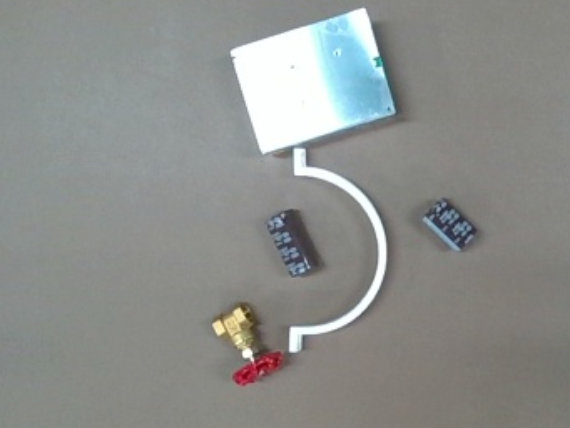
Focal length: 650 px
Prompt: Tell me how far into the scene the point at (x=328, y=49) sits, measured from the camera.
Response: Around 60 centimetres

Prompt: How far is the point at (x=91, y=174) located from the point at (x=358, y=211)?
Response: Around 27 centimetres

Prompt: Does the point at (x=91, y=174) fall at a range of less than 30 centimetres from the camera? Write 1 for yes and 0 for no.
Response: 0

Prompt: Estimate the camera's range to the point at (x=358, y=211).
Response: Around 64 centimetres

